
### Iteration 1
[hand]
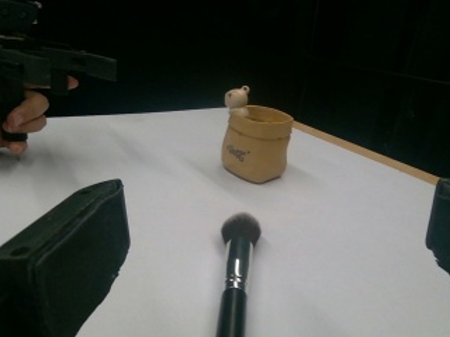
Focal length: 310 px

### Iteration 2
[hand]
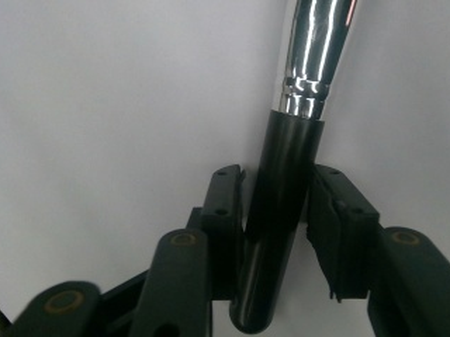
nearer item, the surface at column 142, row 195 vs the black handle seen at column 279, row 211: the black handle seen at column 279, row 211

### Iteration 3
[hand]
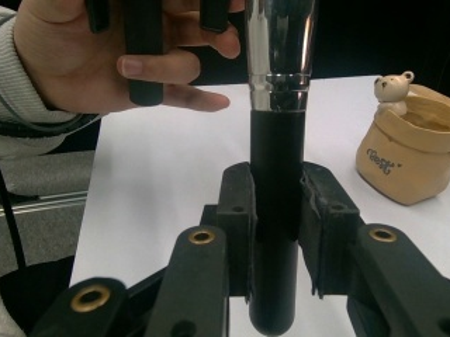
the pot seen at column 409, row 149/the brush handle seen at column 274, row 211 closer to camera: the brush handle

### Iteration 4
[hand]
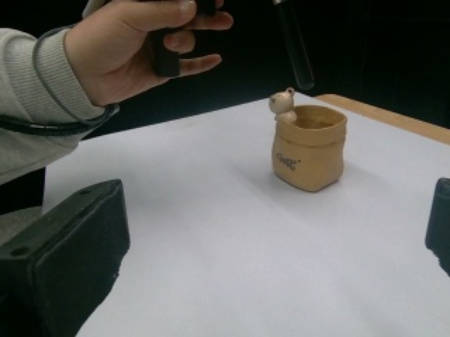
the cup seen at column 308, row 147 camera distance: 31.1 centimeters
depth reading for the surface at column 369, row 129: 46.6 centimeters
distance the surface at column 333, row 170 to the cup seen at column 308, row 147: 4.4 centimeters

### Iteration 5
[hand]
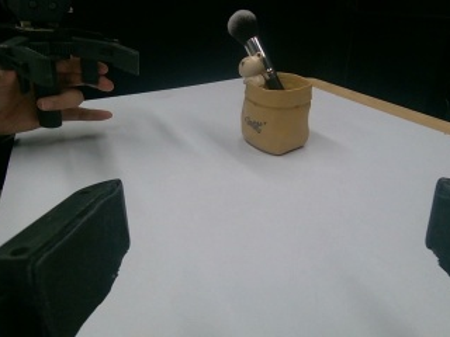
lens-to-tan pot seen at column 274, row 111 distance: 32.7 centimeters
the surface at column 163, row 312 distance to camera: 18.6 centimeters
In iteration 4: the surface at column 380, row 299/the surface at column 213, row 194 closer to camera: the surface at column 380, row 299
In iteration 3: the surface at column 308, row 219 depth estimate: 8.1 centimeters
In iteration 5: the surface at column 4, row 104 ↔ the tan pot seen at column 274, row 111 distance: 29.8 centimeters
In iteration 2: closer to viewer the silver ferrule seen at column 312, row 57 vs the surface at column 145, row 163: the silver ferrule seen at column 312, row 57
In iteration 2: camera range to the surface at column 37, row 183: 11.9 centimeters
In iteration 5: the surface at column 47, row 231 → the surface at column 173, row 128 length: 37.4 centimeters
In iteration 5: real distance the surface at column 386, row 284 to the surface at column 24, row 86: 35.9 centimeters
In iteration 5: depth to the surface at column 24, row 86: 31.1 centimeters
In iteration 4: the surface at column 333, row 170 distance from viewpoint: 32.9 centimeters
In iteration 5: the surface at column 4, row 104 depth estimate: 35.5 centimeters
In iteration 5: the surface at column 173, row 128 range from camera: 43.1 centimeters
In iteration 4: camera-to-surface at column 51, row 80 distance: 26.8 centimeters
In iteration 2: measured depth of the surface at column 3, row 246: 12.8 centimeters
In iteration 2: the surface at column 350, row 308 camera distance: 11.6 centimeters
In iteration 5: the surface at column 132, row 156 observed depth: 36.0 centimeters
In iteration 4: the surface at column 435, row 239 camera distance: 7.9 centimeters
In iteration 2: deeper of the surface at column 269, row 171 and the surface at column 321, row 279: the surface at column 321, row 279
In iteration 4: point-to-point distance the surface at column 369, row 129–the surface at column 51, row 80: 42.3 centimeters
